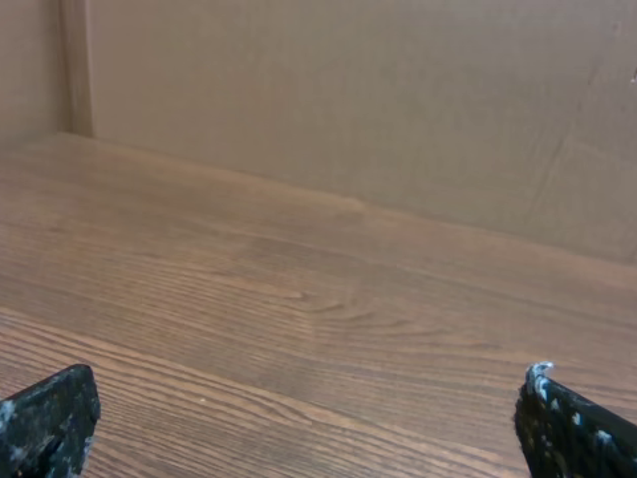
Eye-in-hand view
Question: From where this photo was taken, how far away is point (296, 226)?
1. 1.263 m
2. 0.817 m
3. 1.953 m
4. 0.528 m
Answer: 4

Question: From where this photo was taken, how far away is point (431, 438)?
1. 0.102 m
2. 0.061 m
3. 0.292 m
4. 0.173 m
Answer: 3

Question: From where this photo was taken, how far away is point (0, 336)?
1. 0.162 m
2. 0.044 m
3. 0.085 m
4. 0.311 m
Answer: 4

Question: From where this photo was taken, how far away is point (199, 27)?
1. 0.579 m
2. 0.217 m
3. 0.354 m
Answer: 1

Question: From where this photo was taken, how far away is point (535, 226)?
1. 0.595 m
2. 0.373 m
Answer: 1

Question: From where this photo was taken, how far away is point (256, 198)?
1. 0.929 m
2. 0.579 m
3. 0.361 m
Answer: 2

